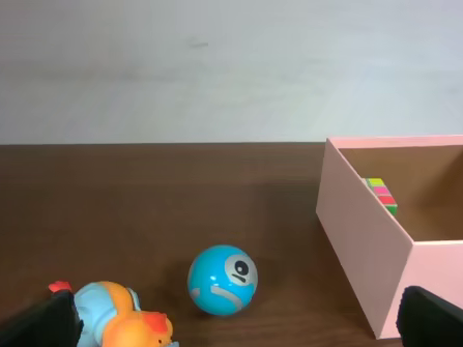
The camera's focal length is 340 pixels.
**how wide would u say the blue ball is
(Unit: centimetres)**
5.6 centimetres

